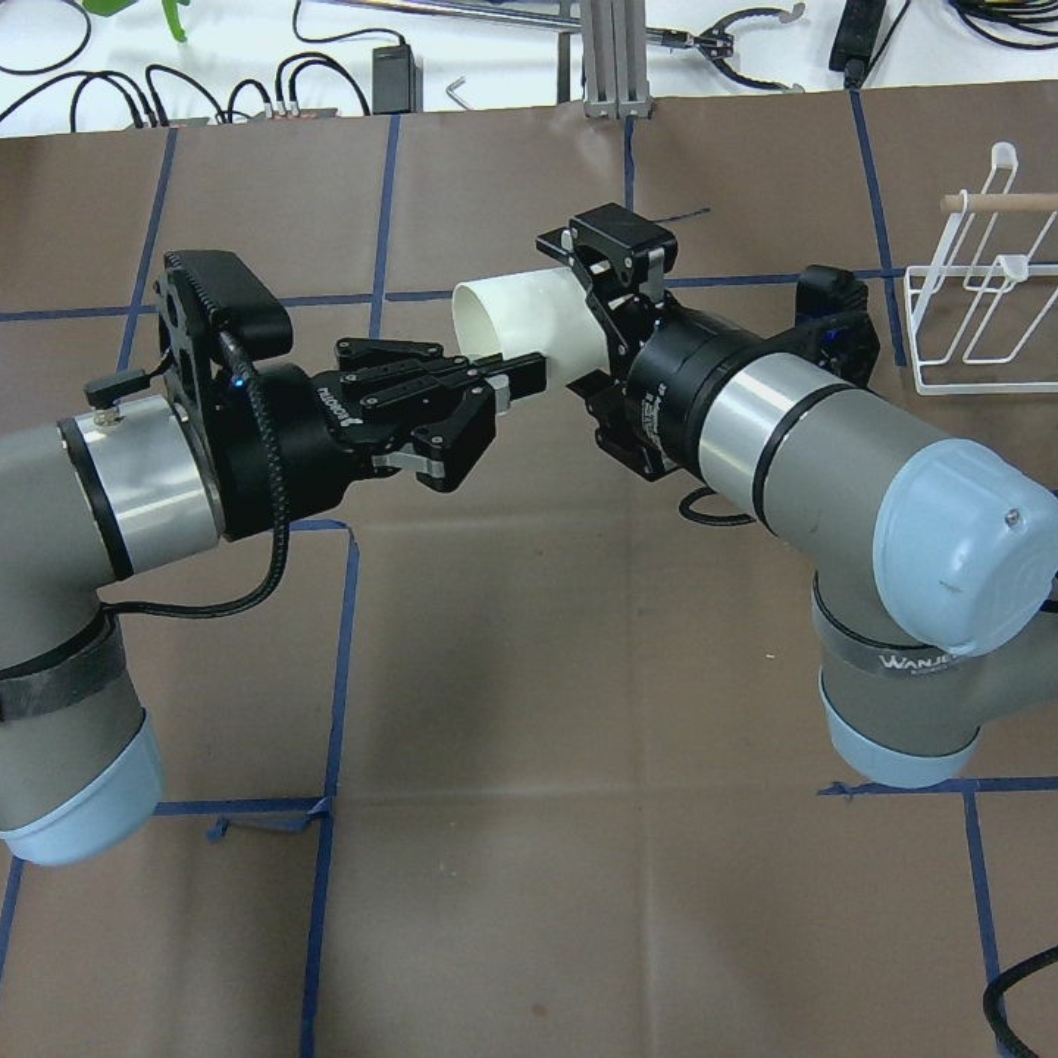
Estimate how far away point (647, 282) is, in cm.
51.6
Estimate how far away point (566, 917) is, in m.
0.751
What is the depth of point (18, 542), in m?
0.415
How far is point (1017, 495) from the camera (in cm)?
38.1
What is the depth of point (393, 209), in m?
1.039
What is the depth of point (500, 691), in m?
0.826
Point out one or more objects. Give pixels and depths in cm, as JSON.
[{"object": "coiled black cable", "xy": [1020, 24], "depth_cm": 120.6}, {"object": "black power adapter", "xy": [394, 72], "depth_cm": 121.6}, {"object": "aluminium frame post", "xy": [614, 80], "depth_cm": 102.7}]
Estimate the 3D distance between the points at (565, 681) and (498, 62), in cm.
78.9
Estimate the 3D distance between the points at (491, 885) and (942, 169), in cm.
79.5
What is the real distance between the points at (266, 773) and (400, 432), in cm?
42.8
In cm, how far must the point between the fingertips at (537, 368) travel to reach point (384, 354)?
8.2
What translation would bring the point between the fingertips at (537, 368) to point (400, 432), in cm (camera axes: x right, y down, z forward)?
-6.0, 4.2, -7.1
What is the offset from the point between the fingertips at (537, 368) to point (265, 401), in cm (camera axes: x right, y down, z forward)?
-11.6, 3.0, -9.7
